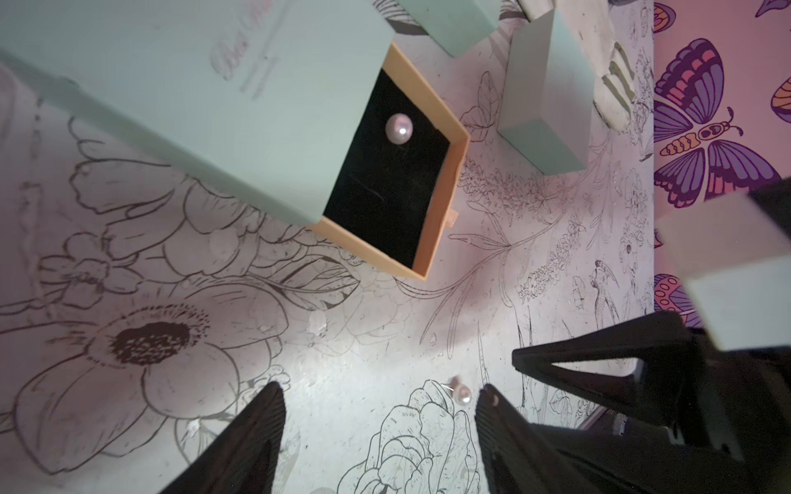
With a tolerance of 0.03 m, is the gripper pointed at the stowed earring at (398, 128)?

nope

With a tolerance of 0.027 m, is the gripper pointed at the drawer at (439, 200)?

nope

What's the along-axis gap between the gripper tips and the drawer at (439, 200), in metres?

0.091 m

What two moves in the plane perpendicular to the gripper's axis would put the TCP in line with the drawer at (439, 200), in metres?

0.033 m right, 0.036 m up

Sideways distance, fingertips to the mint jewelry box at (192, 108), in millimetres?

57 mm left

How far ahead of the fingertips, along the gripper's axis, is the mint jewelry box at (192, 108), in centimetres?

3.0 cm

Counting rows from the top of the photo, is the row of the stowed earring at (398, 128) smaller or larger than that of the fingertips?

smaller

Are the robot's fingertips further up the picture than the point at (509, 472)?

yep

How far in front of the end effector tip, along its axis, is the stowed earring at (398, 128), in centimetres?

8.4 cm

